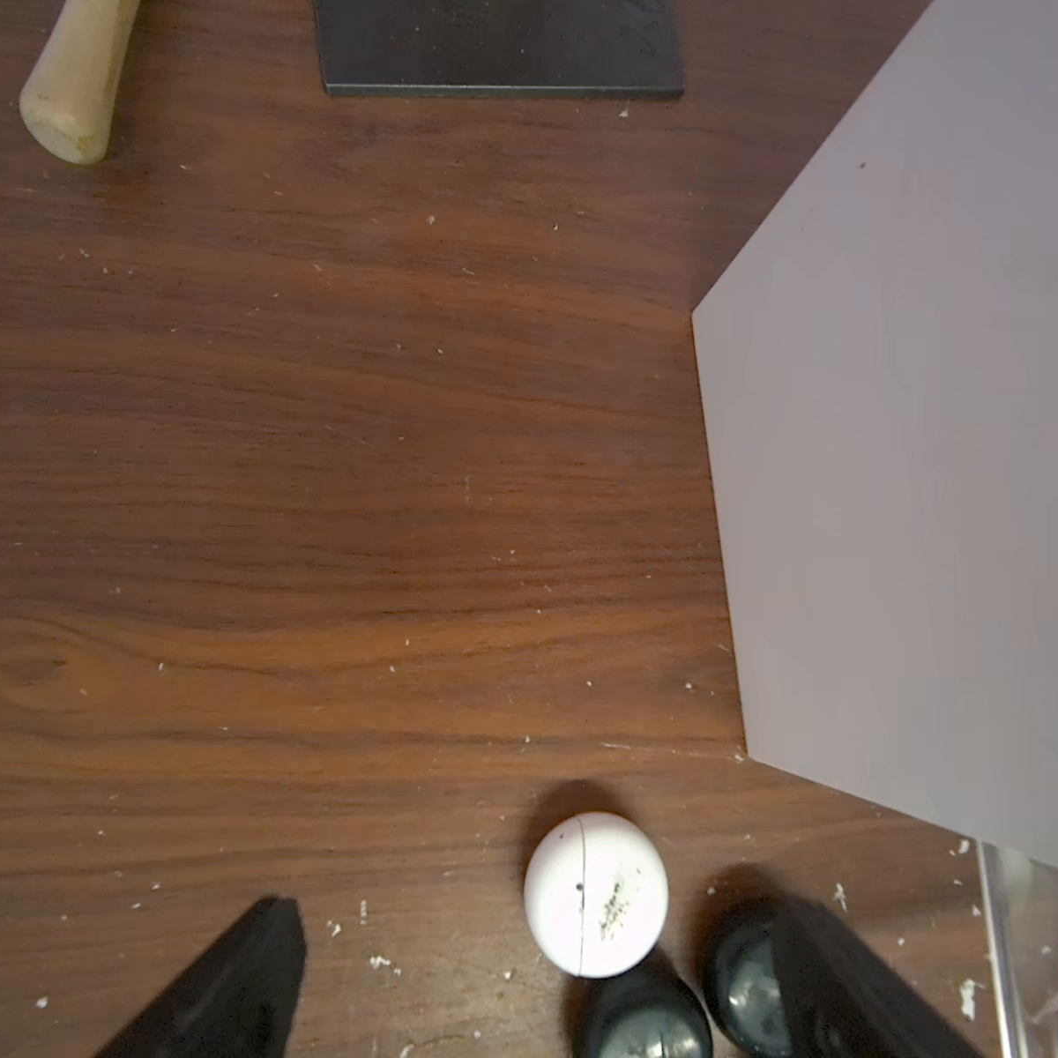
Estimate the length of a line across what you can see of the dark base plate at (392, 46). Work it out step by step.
Physical size ≈ 14.3 cm
Edges: (319, 48), (677, 48)
Apparent size = 677 - 319 = 358 px
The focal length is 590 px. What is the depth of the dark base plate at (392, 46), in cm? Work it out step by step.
Distance from the camera = focal length × physical size / apparent size = 590 × 14.3 / 358 = 23.6 cm
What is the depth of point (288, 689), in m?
0.204
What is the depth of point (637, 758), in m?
0.222
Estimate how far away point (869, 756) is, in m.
0.160
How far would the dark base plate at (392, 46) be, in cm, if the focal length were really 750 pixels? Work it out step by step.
Distance from the camera = focal length × physical size / apparent size = 750 × 14.3 / 358 = 30.0 cm
